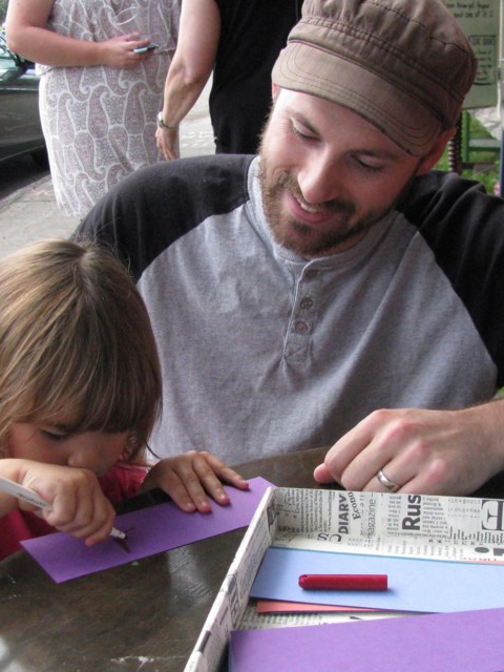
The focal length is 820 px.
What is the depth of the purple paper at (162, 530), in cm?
106.2
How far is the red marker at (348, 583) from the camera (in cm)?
87.1
